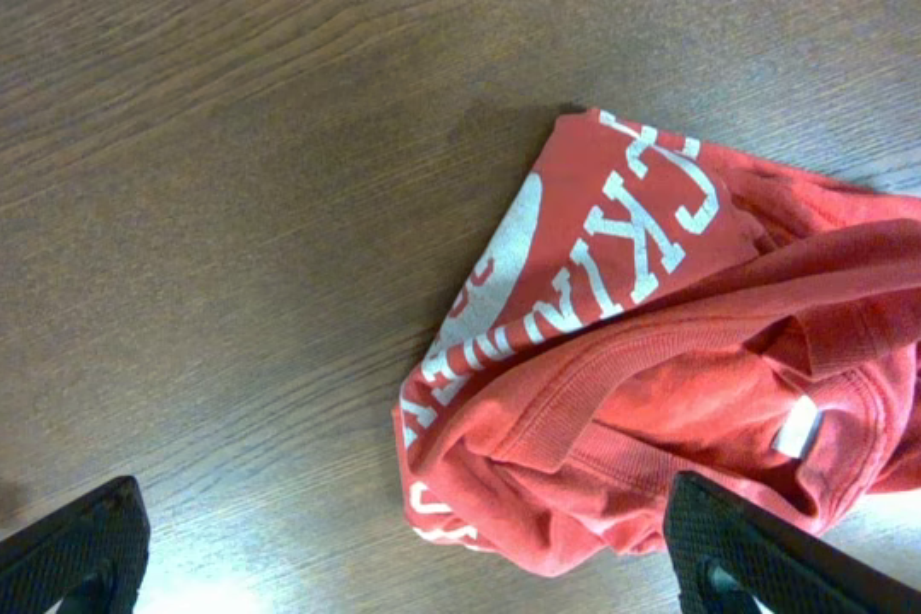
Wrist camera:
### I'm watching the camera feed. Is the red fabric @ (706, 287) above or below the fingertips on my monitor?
Above

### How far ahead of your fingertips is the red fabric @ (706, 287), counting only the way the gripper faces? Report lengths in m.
0.113 metres

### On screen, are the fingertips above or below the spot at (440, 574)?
Above

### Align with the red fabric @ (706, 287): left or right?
Right

